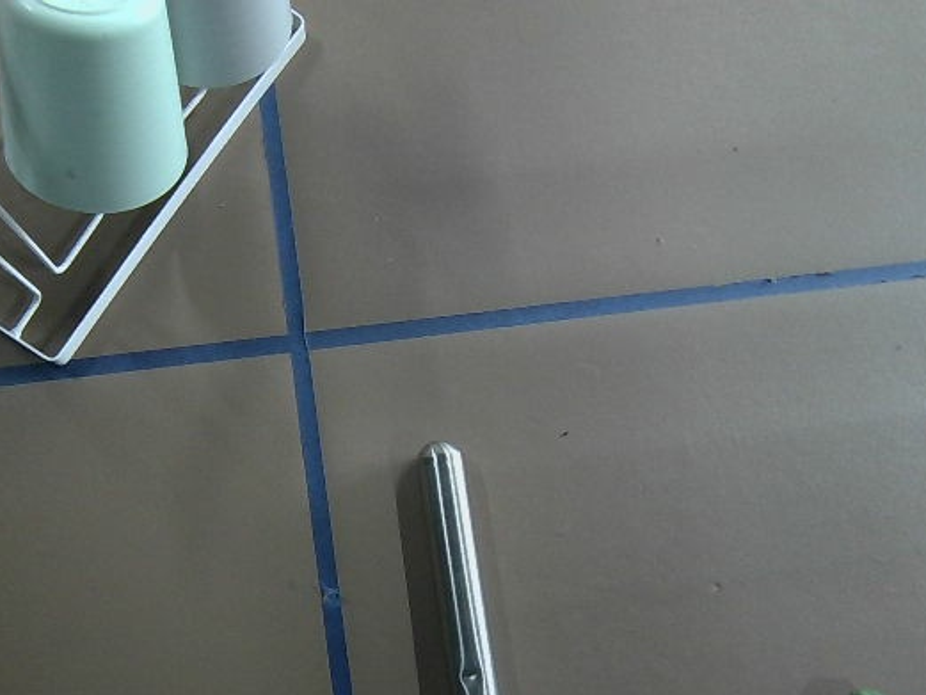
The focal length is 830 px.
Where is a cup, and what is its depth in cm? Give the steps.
Position in the image: (89, 79)
Edges: (2, 108), (180, 102)
Apparent size = √((180 - 2)² + (108 - 102)²) = 178 px
Actual size ≈ 6.7 cm
Distance from the camera = focal length × actual size / apparent size = 830 × 6.7 / 178 = 31.2 cm
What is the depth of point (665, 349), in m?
0.45
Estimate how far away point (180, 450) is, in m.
0.43
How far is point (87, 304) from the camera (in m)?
0.43
